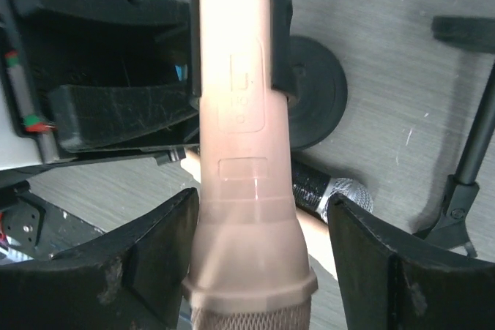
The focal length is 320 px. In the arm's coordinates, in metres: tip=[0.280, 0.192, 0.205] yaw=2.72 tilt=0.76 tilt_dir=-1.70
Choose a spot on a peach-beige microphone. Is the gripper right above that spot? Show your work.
Peach-beige microphone: at (251, 279)
Spot straight below the gripper: (261, 196)
Offset right in the picture ~ 0.011 m (measured parallel to the ground, though from here the point appears left of the landing spot)
Offset up in the picture ~ -0.013 m
Picture right, in the arm's axes = (cos(yaw), sin(yaw)) = (cos(2.72), sin(2.72)) = (-0.912, 0.409)
Picture up, in the arm's axes = (-sin(yaw), cos(yaw)) = (-0.409, -0.912)
Move = offset right * picture right + offset up * picture up = 0.011 * (-0.912, 0.409) + (-0.013) * (-0.409, -0.912) = (-0.005, 0.016) m
Target = tip + move = (0.280, 0.192) + (-0.005, 0.016) = (0.275, 0.208) m
Distance to move = sqrt((-0.005)**2 + 0.016**2) = 0.017 m
Lined up (within 0.02 m)? 0.017 < 0.02, so yes
